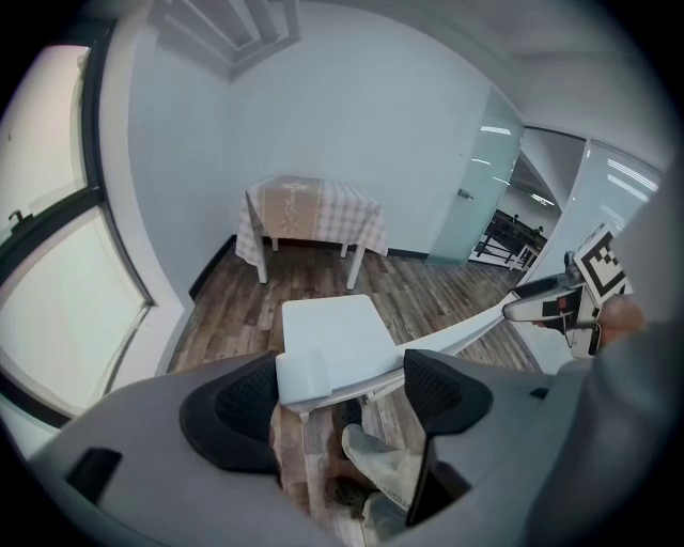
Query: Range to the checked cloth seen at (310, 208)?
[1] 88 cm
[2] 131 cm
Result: 1
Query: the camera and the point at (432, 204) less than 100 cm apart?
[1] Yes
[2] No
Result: 2
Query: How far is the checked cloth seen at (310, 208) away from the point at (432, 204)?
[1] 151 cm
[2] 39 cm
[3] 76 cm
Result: 1
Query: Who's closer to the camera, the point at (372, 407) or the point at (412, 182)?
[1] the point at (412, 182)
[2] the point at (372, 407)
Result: 2
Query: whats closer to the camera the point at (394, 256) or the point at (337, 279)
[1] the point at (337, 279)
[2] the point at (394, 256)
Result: 1
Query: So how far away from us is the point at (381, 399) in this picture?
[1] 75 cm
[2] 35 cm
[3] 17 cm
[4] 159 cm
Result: 1
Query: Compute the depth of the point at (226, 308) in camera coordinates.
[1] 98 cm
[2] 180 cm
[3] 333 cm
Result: 1
